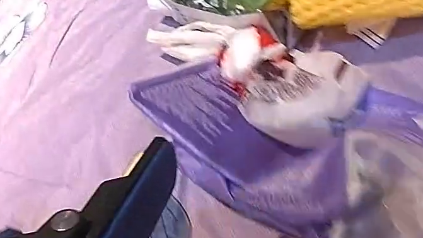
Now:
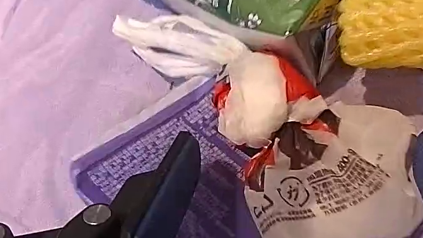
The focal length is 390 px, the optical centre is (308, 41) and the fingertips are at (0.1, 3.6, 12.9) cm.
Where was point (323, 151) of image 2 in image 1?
[284, 72]
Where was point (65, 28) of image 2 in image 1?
[104, 53]
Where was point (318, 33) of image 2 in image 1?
[282, 17]
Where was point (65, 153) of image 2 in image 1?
[110, 131]
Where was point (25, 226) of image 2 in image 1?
[74, 188]
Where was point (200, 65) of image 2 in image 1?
[208, 48]
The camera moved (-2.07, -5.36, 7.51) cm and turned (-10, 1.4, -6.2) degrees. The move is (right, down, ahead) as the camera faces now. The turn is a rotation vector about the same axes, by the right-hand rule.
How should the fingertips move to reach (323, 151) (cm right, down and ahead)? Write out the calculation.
Match in image 1: (284, 72)
Lens distortion: small
With the camera's turn undone = (284, 72) rotated by (10, -1.4, 6.2) degrees = (275, 1)
Shift in y = 1 − 151 = -150 px
Pixels from centre = 1 − 41 = -40 px
Depth = (focal length × move down − pixels from centre × move ahead) / shift = (390 × (-5.36) − (-40) × 7.51) / (-150) = (-2090.4 − (-300.4)) / (-150) = -1790 / (-150) = 11.9 cm
Right of the camera = (x − centre x) × depth / focal length = (323 − 308) × 11.9 / 390 = 0.5 cm
Down from the camera = (y − centre y) × depth / focal length = (151 − 41) × 11.9 / 390 = 3.4 cm
From the fingertips = (right, down, depth) − fingertips = (0.5, 3.4, 11.9) − (0.1, 3.6, 12.9) = (0.4, -0.2, -1.0) cm
Would the fingertips close on that exact spot? yes
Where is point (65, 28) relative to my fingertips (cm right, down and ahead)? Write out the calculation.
Match in image 1: (104, 53)
Lens distortion: noticeable, but triangulation still works here
With the camera's turn undone = (104, 53) rotated by (10, -1.4, 6.2) degrees = (92, -39)
Shift in y = -39 − 28 = -67 px
Pixels from centre = -39 − 41 = -80 px
Depth = (focal length × move down − pixels from centre × move ahead) / shift = (390 × (-5.36) − (-80) × 7.51) / (-67) = (-2090.4 − (-600.8)) / (-67) = -1489.6 / (-67) = 22.2 cm
Right of the camera ≈ -16.1 cm
Down from the camera ≈ -0.9 cm
From the fingertips = (right, down, depth) − fingertips = (-16.1, -0.9, 22.2) − (0.1, 3.6, 12.9) = (-16.2, -4.5, 9.3) cm
Would the fingertips close on that exact spot? no
